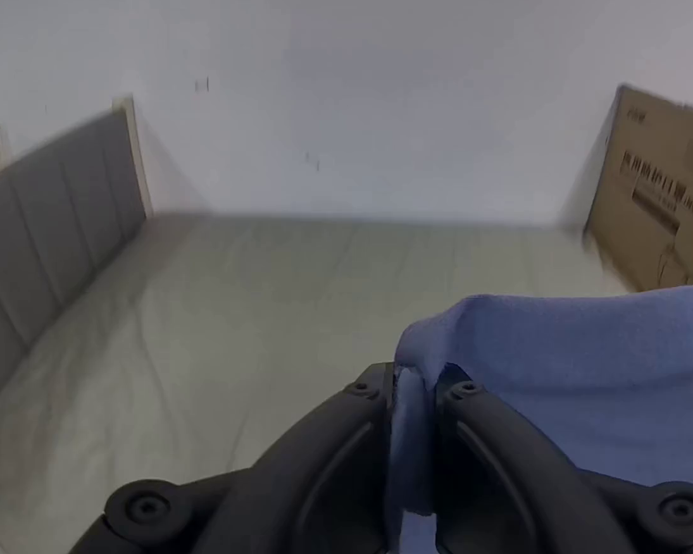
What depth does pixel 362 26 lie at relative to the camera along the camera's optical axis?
30.36 inches

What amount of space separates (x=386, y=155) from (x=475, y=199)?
1.019ft

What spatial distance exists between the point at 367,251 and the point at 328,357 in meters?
0.365

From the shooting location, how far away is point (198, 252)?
0.939 metres

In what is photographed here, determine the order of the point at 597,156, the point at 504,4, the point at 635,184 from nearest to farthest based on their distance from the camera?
1. the point at 504,4
2. the point at 635,184
3. the point at 597,156

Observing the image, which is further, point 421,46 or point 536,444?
point 421,46

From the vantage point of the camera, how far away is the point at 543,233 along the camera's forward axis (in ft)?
3.277

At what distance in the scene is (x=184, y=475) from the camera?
1.531ft

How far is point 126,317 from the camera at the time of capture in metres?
0.729

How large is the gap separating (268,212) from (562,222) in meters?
0.976

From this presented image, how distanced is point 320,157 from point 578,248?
825 millimetres

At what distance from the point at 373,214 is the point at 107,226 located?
801 millimetres

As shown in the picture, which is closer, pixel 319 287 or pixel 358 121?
pixel 319 287

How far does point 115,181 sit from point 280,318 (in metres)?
0.671

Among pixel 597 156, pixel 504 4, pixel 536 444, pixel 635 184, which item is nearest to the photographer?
pixel 536 444

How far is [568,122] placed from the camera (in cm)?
85.0

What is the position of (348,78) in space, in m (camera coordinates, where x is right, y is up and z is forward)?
(-0.010, 0.523, 0.859)

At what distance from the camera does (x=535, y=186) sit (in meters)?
0.984

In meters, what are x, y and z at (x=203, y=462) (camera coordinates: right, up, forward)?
(-0.224, -0.286, 0.488)

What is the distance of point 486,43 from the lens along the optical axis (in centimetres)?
75.6

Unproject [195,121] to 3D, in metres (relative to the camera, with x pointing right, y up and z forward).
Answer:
(-0.471, 0.440, 0.963)

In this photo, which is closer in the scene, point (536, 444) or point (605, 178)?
point (536, 444)

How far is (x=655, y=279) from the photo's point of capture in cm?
69.2
